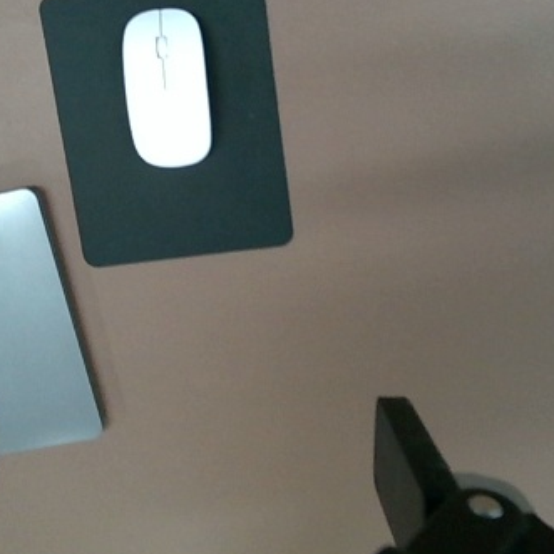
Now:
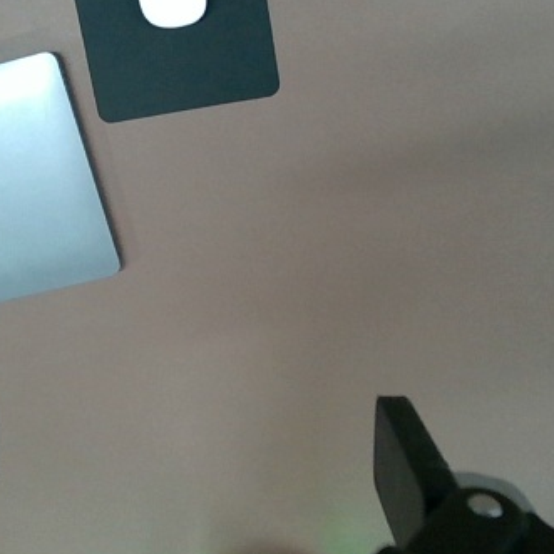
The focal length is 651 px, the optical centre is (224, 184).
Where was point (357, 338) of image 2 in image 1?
[374, 520]
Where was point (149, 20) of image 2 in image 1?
[144, 159]
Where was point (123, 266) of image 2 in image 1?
[105, 426]
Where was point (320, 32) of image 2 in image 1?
[342, 177]
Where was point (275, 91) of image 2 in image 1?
[288, 240]
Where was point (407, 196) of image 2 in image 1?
[438, 364]
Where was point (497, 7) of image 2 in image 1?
[552, 155]
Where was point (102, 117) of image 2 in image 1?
[88, 261]
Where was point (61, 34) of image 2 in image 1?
[44, 167]
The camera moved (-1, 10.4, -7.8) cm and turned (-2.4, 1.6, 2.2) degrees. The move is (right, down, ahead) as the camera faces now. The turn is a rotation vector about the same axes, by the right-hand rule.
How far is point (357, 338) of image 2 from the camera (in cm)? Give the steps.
Match in image 1: (374, 520)
Lens distortion: small
With the camera's turn undone = (374, 520) rotated by (2.4, -1.6, -2.2) degrees = (364, 479)
Disparity in y = 479 - 338 = 141 px
Pixels from centre = 479 - 184 = 295 px
Depth = (focal length · move down - pixels from centre · move ahead) / disparity = (651 · 10.4 - 295 · (-7.8)) / 141 = (6770.4 - (-2301)) / 141 = 9071.4 / 141 = 64.3 cm
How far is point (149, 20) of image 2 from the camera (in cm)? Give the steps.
Match in image 1: (144, 159)
Lens distortion: small
With the camera's turn undone = (144, 159) rotated by (2.4, -1.6, -2.2) degrees = (124, 135)
Disparity in y = 135 - 20 = 115 px
Pixels from centre = 135 - 184 = -49 px
Depth = (focal length · move down - pixels from centre · move ahead) / disparity = (651 · 10.4 - (-49) · (-7.8)) / 115 = (6770.4 - 382.2) / 115 = 6388.2 / 115 = 55.5 cm
